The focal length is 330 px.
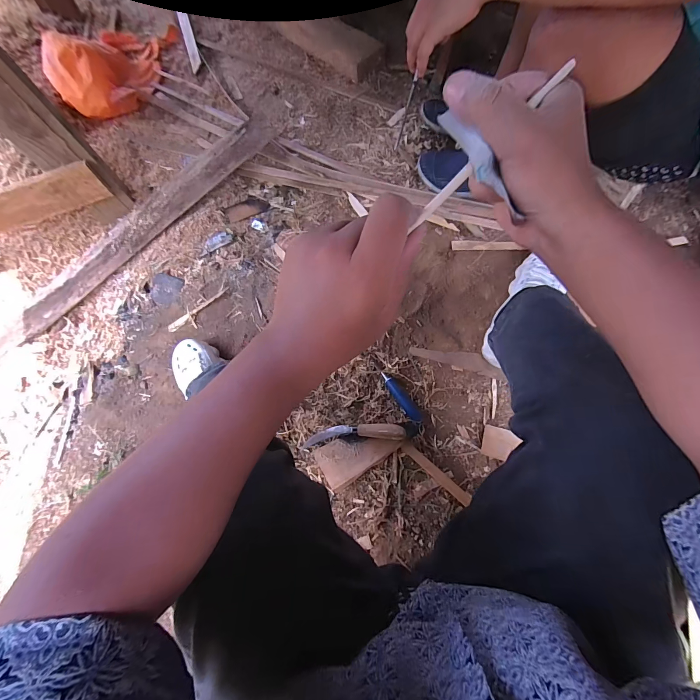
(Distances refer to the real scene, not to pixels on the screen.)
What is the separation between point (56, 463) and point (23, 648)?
3.320 feet

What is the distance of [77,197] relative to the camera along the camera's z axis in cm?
87.5

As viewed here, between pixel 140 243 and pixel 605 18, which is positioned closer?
pixel 605 18

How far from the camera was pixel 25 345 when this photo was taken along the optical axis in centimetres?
103.7

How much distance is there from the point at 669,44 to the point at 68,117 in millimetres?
1463

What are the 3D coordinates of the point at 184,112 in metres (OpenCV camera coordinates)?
(-0.548, -0.789, 1.104)

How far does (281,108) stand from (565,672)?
4.438 feet

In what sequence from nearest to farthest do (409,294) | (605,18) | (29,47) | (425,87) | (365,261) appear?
(365,261), (605,18), (409,294), (425,87), (29,47)

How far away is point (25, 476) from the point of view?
106.9 centimetres

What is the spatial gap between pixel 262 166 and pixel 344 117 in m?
0.319

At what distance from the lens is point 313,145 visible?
1015 mm

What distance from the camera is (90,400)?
91.5cm

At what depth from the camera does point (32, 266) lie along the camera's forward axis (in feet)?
3.473

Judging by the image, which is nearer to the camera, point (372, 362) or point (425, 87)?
point (372, 362)

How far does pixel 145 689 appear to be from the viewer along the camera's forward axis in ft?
0.588

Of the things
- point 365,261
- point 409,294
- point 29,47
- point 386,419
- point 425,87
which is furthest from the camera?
point 29,47

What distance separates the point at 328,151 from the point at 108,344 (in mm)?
863

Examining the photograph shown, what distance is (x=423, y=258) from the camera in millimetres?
827

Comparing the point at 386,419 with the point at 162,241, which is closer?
the point at 386,419

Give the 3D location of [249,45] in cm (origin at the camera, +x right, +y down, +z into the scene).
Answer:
(-37.1, -112.3, 122.7)

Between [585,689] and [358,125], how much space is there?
4.002 feet

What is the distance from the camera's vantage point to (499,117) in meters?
0.200

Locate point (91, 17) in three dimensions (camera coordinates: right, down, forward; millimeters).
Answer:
(-1059, -1363, 1364)
